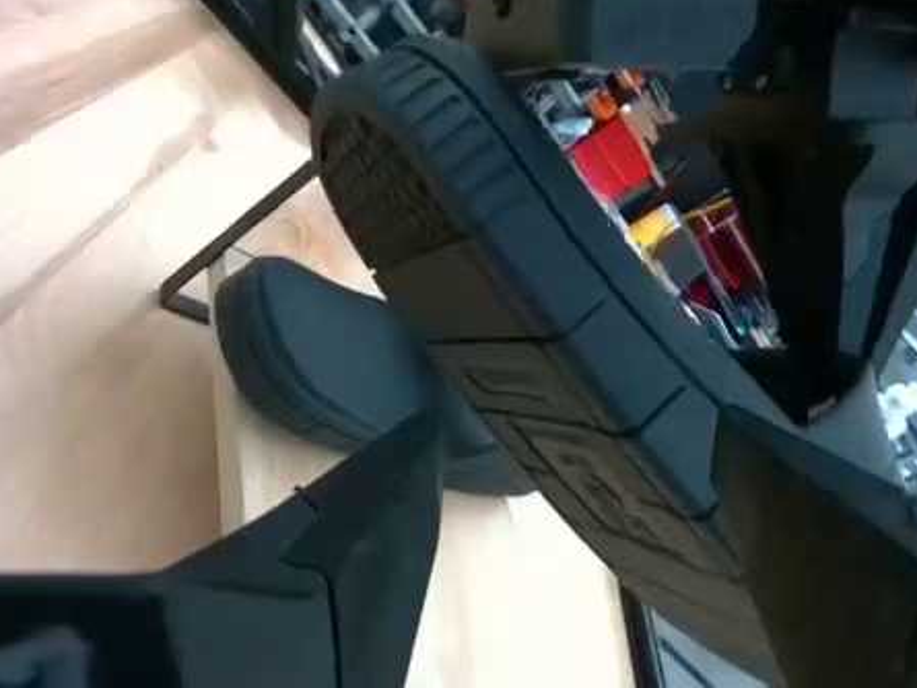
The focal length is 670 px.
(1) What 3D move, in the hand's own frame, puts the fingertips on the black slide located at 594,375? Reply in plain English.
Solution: 0.5cm to the right, 0.2cm up and 1.9cm forward in the hand's frame.
